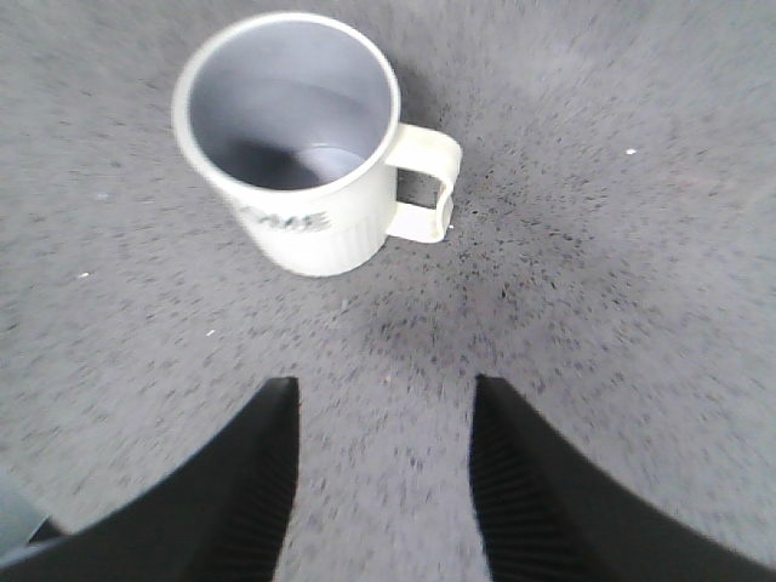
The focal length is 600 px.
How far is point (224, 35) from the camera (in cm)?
24.8
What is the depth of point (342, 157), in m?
0.328
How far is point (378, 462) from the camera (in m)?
0.282
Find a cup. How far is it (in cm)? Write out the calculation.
Location: (286, 102)
Opposite edges: (222, 31), (391, 235)
Span in pixels = √((391 − 222)² + (235 − 31)²) = 265 px
Real span ≈ 12.0 cm
Depth = focal length × real span / span in pixels = 600 × 12.0 / 265 = 27.2 cm
